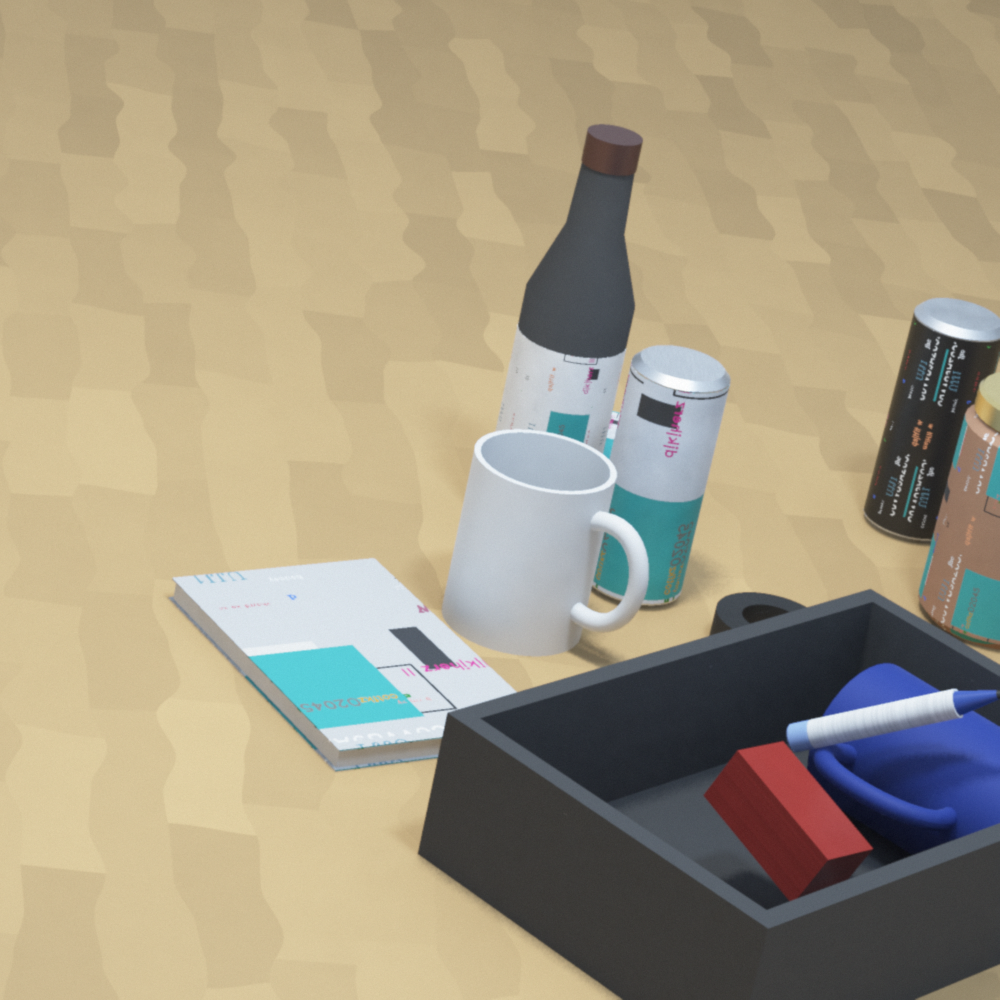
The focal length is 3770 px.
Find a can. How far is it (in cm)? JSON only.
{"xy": [662, 466], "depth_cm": 197.3}
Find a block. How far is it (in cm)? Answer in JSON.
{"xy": [786, 820], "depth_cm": 170.2}
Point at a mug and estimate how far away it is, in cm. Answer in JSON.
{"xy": [912, 768], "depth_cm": 177.9}
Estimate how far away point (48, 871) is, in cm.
166.1
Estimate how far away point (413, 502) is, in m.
2.079
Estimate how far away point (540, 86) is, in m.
2.773
